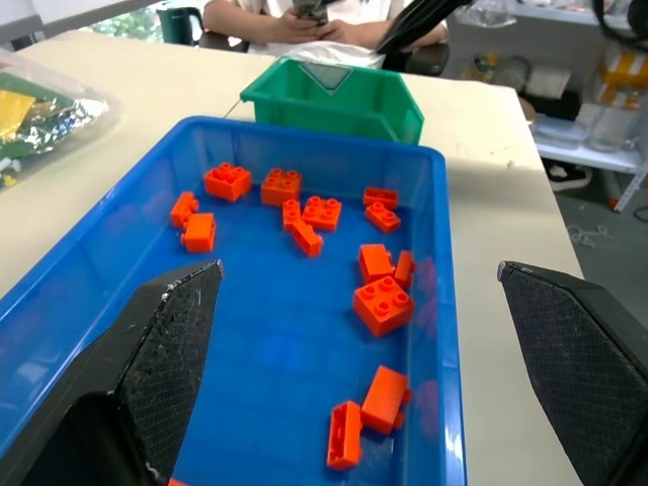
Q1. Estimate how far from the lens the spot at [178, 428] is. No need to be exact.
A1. 7 cm.

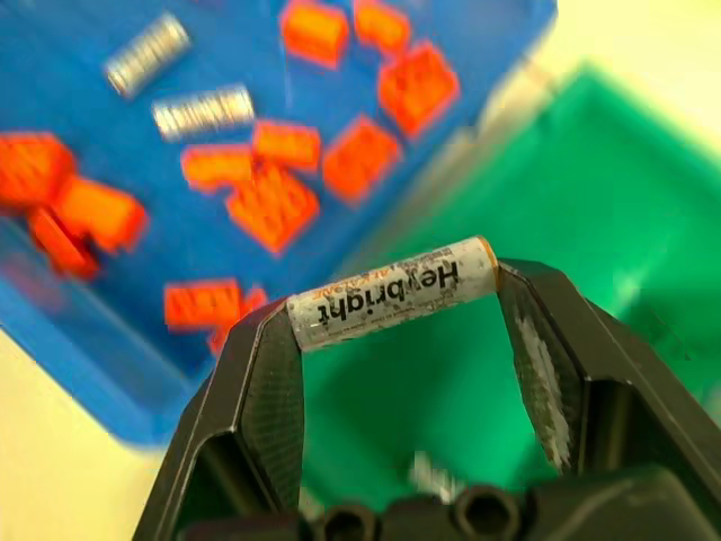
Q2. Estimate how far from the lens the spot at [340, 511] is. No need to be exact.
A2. 6 cm.

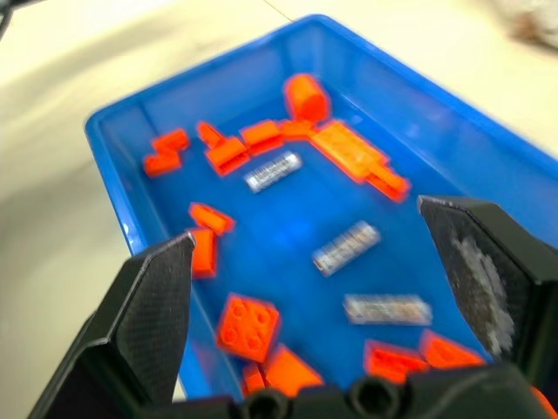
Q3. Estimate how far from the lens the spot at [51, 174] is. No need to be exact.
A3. 31 cm.

